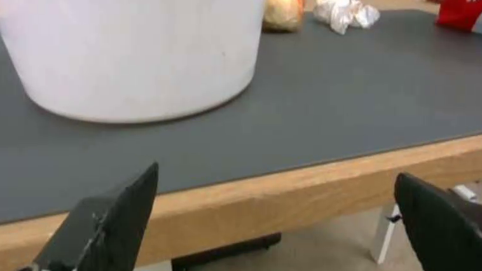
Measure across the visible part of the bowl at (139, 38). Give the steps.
True size ≈ 17.2 cm
Edge pixels: (2, 38), (259, 38)
Size in pixels = 259 − 2 = 257 px
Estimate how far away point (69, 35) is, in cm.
17.1
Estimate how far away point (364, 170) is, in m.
0.18
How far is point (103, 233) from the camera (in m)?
0.09
